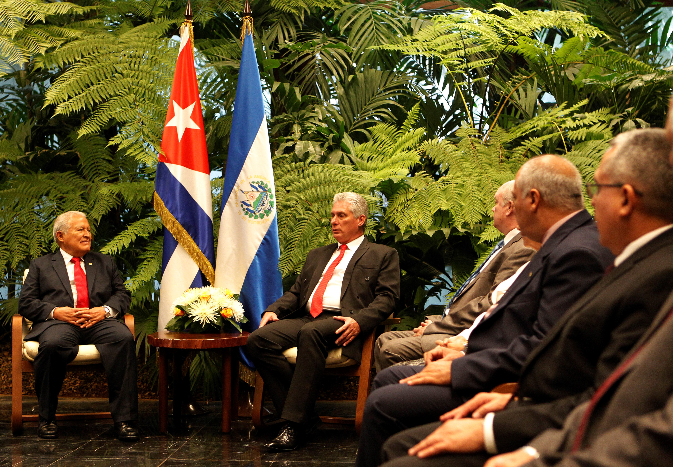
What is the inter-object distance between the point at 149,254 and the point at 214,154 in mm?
1122

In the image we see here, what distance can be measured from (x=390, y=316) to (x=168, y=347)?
4.64 feet

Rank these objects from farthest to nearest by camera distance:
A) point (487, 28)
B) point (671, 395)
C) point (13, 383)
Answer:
point (487, 28)
point (13, 383)
point (671, 395)

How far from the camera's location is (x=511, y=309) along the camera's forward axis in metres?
1.95

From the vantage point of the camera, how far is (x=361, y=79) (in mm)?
5012

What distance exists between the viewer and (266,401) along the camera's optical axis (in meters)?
4.45

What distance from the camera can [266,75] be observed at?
4754 mm

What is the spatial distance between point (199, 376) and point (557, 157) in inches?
120

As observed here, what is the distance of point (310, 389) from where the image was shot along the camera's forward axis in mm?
3172

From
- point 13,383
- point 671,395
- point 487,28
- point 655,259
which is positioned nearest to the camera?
point 671,395

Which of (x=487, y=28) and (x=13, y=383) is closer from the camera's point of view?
(x=13, y=383)

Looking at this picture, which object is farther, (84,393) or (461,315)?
(84,393)

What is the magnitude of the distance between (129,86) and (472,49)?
8.68 ft

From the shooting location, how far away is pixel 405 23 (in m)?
5.32

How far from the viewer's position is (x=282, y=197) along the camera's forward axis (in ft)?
13.8

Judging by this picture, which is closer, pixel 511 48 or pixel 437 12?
pixel 511 48

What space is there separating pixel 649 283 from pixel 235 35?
16.3 ft

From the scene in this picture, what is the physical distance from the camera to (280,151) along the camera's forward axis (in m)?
4.57

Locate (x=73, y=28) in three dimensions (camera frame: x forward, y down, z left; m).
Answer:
(4.91, -1.72, 2.20)

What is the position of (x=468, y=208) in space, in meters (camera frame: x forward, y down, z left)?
(3.90, -0.17, -0.88)

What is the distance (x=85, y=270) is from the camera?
3.81m

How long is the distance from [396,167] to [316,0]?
2008mm

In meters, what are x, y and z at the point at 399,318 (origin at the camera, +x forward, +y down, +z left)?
(4.12, 0.59, -0.44)
